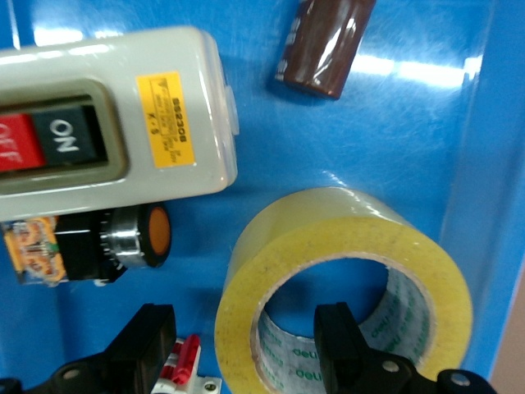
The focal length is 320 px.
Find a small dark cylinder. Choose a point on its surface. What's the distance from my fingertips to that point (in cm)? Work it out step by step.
Where the fingertips would meet: at (245, 320), depth: about 16.4 cm
Small dark cylinder: at (324, 45), depth: about 12.3 cm
Forward = object depth - fingertip depth = 12.3 - 16.4 = -4.1 cm
Right of the fingertips: about 3.3 cm
Down from the fingertips: about -12.2 cm
Straight-line distance = sqrt(forward^2 + right^2 + down^2) = sqrt((-4.1)^2 + 3.3^2 + (-12.2)^2) = 13.3 cm
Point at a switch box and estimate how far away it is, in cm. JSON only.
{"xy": [107, 123], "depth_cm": 10.2}
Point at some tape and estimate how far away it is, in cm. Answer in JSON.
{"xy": [344, 280], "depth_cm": 18.2}
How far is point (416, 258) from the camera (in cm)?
12.4
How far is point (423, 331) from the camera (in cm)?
14.3
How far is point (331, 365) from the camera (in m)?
0.111
